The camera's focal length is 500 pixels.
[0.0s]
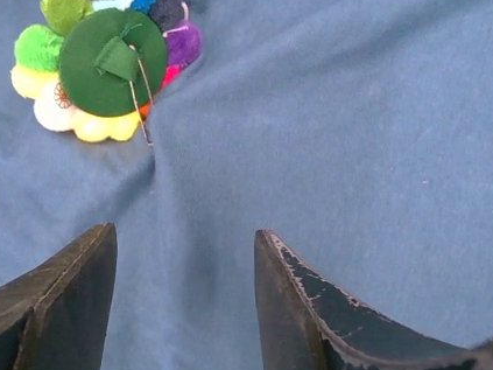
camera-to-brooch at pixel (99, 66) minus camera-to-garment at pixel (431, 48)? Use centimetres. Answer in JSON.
{"answer_cm": -3.4}
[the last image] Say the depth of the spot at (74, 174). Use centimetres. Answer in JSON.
{"answer_cm": 20.7}
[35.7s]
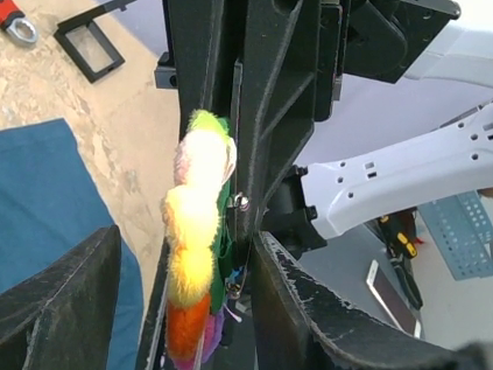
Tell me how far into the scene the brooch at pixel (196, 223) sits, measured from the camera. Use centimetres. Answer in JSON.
{"answer_cm": 12.0}
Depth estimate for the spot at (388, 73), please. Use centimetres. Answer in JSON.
{"answer_cm": 30.0}
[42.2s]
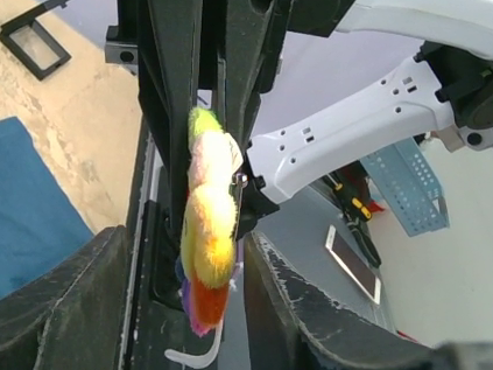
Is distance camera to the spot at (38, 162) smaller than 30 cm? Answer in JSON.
{"answer": false}
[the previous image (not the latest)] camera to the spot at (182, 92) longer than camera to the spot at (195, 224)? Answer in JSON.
{"answer": true}
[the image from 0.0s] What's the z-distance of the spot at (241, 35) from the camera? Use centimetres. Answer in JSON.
{"answer_cm": 20.9}
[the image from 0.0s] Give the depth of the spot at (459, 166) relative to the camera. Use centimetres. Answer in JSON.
{"answer_cm": 21.0}
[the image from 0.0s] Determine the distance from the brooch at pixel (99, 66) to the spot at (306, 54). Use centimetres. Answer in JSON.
{"answer_cm": 8.5}
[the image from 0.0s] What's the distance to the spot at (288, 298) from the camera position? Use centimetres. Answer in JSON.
{"answer_cm": 9.3}
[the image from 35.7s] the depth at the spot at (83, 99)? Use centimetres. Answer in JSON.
{"answer_cm": 53.9}
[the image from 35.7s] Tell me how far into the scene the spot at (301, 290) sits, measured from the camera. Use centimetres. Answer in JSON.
{"answer_cm": 9.8}
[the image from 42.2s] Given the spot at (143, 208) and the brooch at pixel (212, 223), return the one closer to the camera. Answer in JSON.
{"answer": "brooch at pixel (212, 223)"}
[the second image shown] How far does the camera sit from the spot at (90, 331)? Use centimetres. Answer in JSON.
{"answer_cm": 10.9}
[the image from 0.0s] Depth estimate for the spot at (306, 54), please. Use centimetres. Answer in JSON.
{"answer_cm": 20.9}
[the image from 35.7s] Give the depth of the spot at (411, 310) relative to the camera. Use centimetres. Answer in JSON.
{"answer_cm": 97.1}
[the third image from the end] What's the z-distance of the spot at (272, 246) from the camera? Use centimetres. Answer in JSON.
{"answer_cm": 12.5}
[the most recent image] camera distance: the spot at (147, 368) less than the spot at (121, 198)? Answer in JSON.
{"answer": true}
